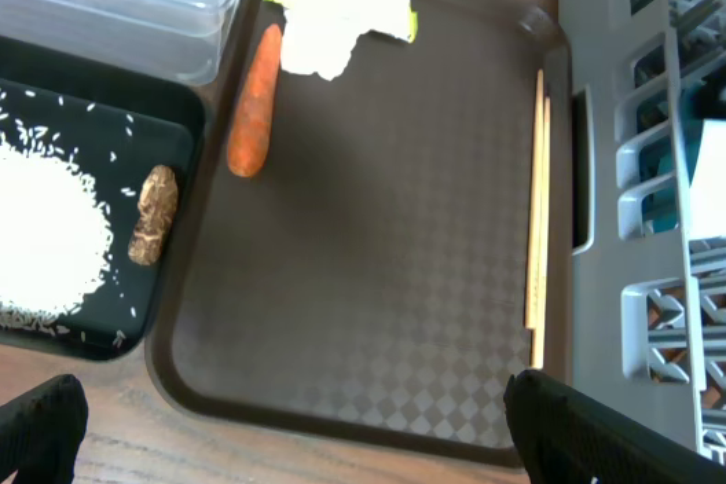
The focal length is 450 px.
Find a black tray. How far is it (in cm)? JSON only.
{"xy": [344, 334], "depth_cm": 31.7}
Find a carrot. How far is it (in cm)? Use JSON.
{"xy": [253, 118], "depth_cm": 34.0}
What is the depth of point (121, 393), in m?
0.281
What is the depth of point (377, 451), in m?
0.299
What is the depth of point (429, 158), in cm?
36.7
